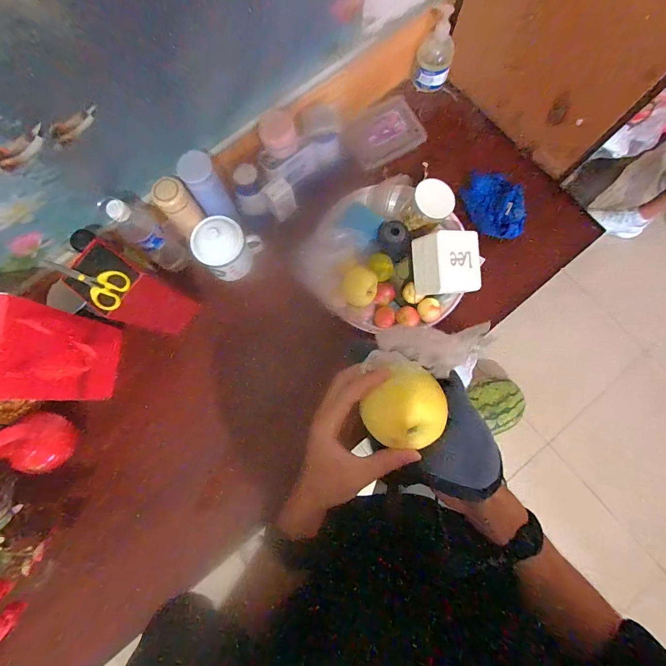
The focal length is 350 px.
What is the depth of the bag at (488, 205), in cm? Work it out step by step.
Edge pixels: (492, 172), (492, 238)
Actual size: about 14.1 cm
Apparent size = 238 - 172 = 66 px
Distance from the camera = focal length * actual size / apparent size = 350 * 14.1 / 66 = 74.8 cm
